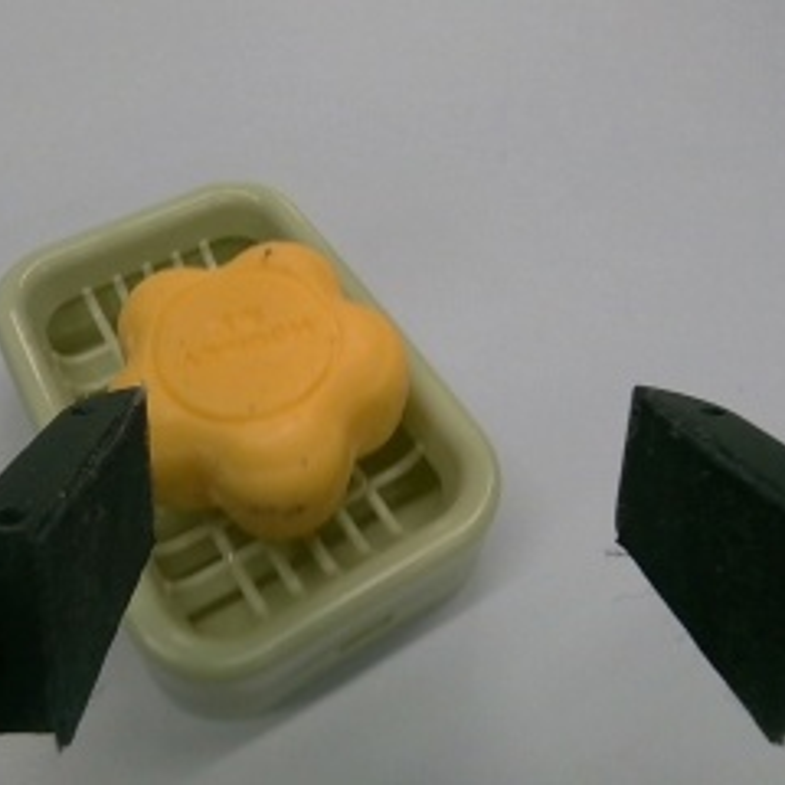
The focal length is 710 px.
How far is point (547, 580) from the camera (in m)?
0.171
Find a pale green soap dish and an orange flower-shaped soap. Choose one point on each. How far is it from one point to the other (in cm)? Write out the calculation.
Pale green soap dish: pixel (246, 655), depth ≈ 13.0 cm
Orange flower-shaped soap: pixel (266, 361), depth ≈ 14.1 cm
Gap in the image plane ≈ 5.5 cm
Depth gap = 14.1 - 13.0 = 1.1 cm
Total distance = √(gap in the image plane² + depth gap²) = √(5.5² + 1.1²) = 5.6 cm
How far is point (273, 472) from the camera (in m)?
0.133
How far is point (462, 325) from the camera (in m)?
0.213
